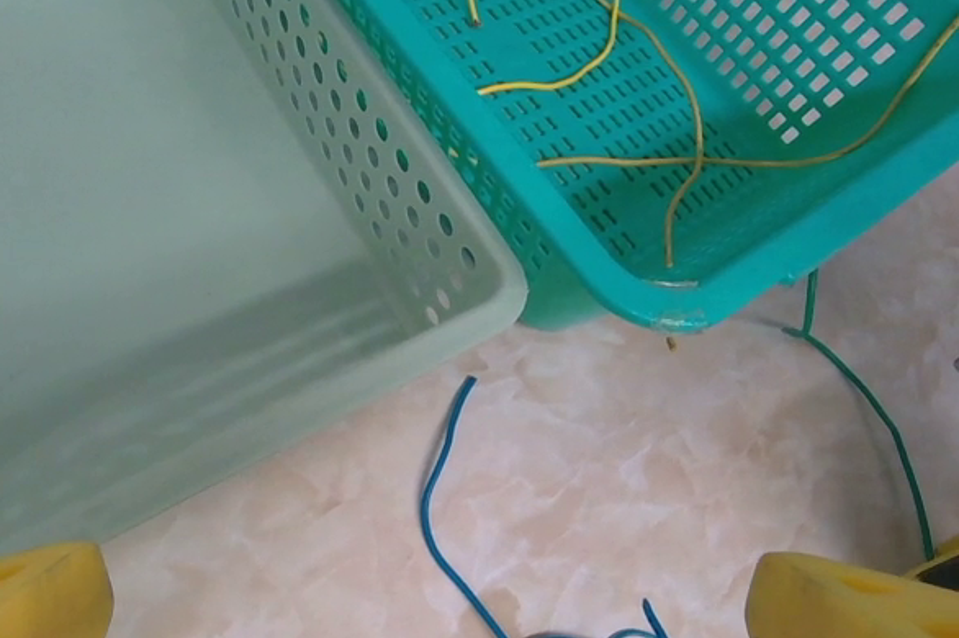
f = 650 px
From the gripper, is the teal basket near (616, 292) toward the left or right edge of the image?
right
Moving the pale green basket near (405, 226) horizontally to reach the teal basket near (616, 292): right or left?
right
